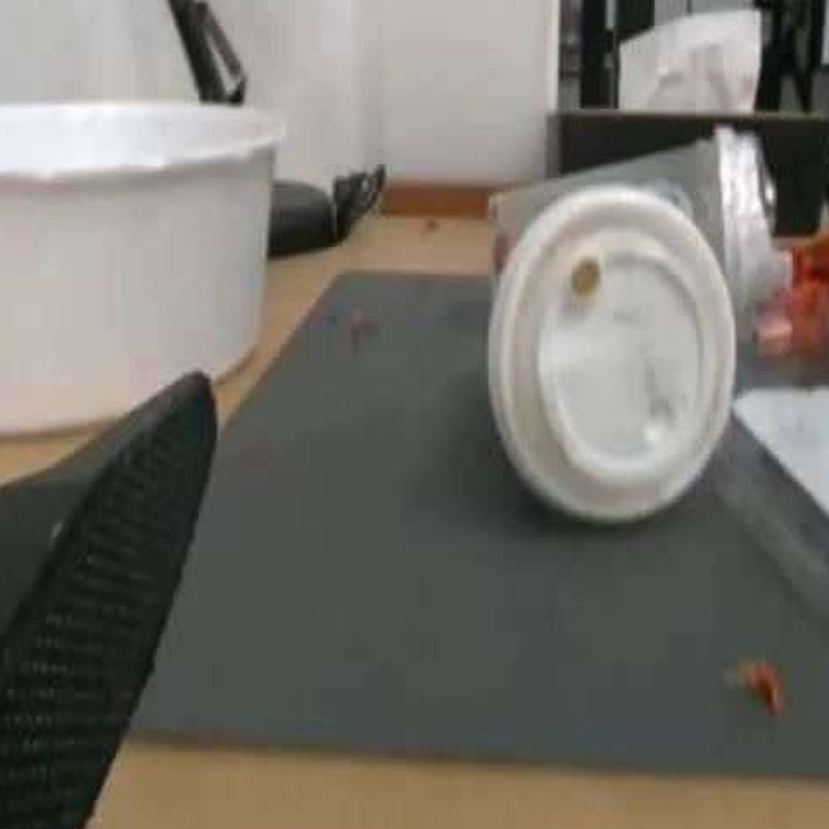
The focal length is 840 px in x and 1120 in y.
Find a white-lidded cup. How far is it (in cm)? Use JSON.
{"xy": [612, 353], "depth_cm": 28.8}
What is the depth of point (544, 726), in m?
0.218
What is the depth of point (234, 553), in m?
0.288
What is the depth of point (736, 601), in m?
0.263
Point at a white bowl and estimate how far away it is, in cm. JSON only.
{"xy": [31, 256], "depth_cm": 33.5}
